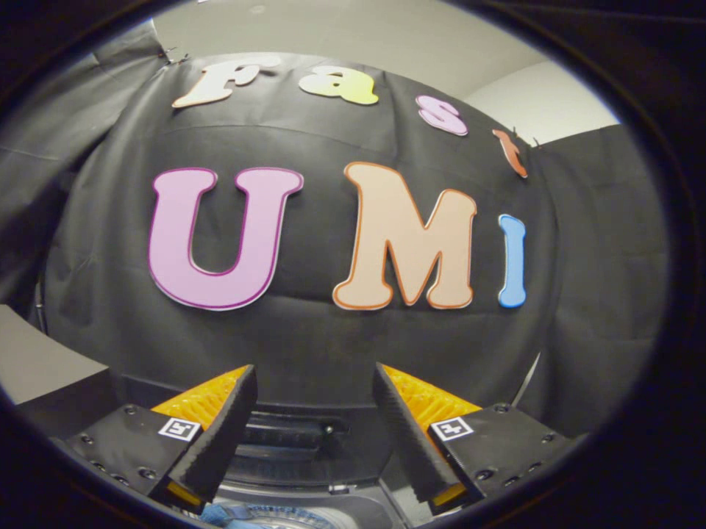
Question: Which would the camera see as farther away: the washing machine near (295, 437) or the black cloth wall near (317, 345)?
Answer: The black cloth wall.

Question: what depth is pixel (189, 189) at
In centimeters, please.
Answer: Roughly 37.7cm.

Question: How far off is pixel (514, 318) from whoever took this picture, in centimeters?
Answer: Roughly 54.1cm.

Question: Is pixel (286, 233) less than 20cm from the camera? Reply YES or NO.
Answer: NO.

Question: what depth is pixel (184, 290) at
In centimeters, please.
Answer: Roughly 36.4cm.

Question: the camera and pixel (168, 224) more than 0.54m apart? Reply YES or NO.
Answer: NO.

